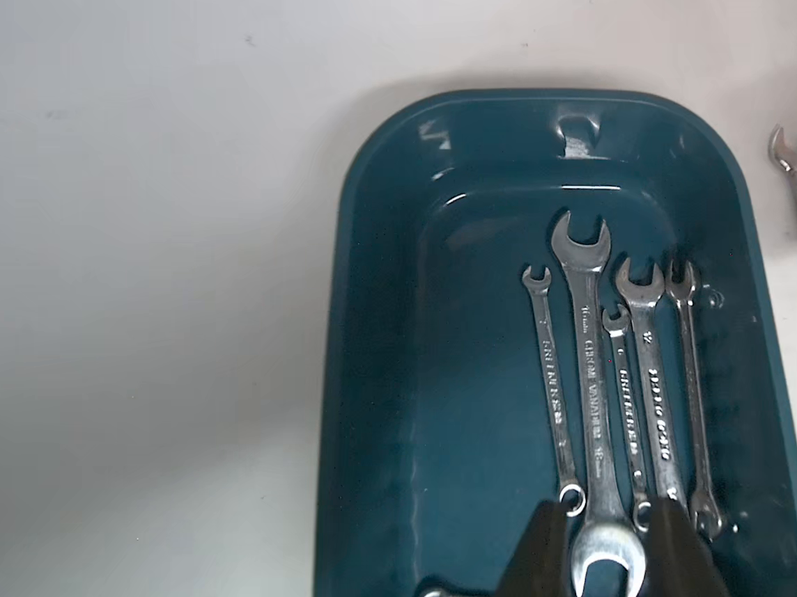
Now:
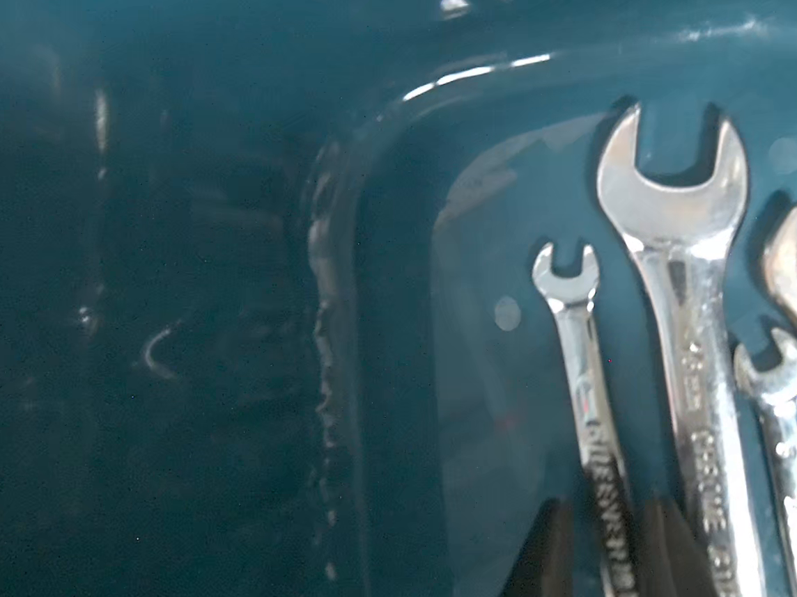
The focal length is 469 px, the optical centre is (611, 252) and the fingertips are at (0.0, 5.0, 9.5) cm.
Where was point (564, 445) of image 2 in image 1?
[532, 348]
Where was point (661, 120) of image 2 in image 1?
[577, 217]
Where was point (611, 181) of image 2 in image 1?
[557, 241]
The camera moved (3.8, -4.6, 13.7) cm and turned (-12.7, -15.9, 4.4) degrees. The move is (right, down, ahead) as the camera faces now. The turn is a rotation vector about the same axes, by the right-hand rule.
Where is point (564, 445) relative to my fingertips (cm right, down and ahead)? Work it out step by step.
Same point in image 1: (532, 348)
Lens distortion: small
Without the rotation = (532, 348) rotated by (12.7, 15.9, -4.4) degrees = (667, 243)
Parallax in y = 243 - 445 = -202 px
Pixels from centre = 243 - 252 = -9 px
Depth = (focal length * move down - pixels from centre * move ahead) / parallax = (469 * (-4.6) - (-9) * 13.7) / (-202) = (-2157.4 - (-123.3)) / (-202) = -2034.1 / (-202) = 10.1 cm
Right of the camera: about -1.0 cm
Down from the camera: about 3.9 cm
From the fingertips = (right, down, depth) - fingertips = (-1.0, 3.9, 10.1) - (0.0, 5.0, 9.5) = (-1.0, -1.1, 0.6) cm
Would closing now pinch that exact spot? maybe
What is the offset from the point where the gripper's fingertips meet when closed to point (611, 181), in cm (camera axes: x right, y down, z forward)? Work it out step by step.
Same point in image 1: (557, 241)
Lens distortion: small
Without the rotation = (557, 241) rotated by (12.7, 15.9, -4.4) degrees = (684, 133)
Parallax in x = 684 - 611 = 73 px
Pixels from centre = 684 - 611 = 73 px
Depth = (focal length * move right - pixels from centre * move ahead) / parallax = (469 * 3.8 - 73 * 13.7) / 73 = (1782.2 - 1000.1) / 73 = 782.1 / 73 = 10.7 cm
Right of the camera = (x - centre x) * depth / focal length = (611 - 611) * 10.7 / 469 = 0.0 cm
Down from the camera = (y - centre y) * depth / focal length = (181 - 252) * 10.7 / 469 = -1.6 cm
From the fingertips = (right, down, depth) - fingertips = (0.0, -1.6, 10.7) - (0.0, 5.0, 9.5) = (0.0, -6.6, 1.2) cm
Would closing now pinch that exact spot? no
